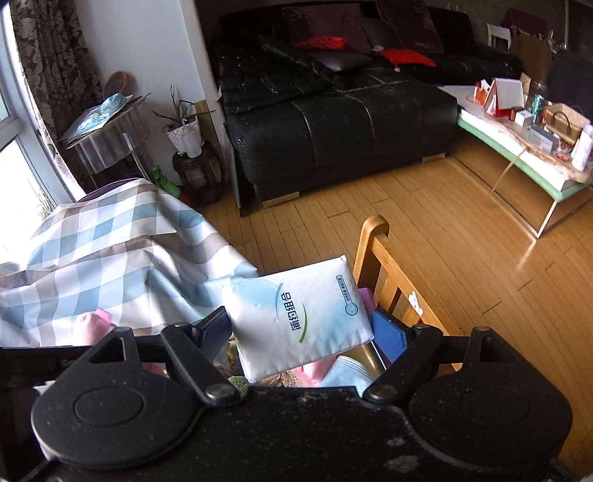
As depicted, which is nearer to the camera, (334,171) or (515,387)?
(515,387)

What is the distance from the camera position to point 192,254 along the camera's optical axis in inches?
21.17

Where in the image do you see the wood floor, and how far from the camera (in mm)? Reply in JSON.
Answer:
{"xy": [426, 237], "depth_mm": 908}

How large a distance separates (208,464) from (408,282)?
27.0cm

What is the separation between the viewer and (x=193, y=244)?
1.849 ft

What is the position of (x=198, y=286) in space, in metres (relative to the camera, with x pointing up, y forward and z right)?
(-0.076, 0.468, -0.188)

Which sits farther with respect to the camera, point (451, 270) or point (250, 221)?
point (250, 221)

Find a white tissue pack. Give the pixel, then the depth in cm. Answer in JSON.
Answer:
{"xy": [300, 312], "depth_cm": 12.4}

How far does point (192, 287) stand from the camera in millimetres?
456

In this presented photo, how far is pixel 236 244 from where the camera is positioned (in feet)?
3.295

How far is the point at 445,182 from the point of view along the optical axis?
3.606 ft

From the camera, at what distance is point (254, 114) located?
924 millimetres

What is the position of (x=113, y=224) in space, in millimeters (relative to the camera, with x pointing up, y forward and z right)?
(48, 548, -457)

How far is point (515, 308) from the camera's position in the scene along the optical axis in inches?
26.17

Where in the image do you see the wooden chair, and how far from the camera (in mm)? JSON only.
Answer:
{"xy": [374, 245], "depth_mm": 325}

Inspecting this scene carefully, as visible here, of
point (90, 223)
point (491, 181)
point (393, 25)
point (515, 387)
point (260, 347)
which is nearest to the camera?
point (515, 387)

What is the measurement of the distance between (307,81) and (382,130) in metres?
0.389

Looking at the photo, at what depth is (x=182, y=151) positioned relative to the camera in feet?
3.337

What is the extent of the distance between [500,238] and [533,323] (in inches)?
13.99

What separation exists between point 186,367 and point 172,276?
435 mm
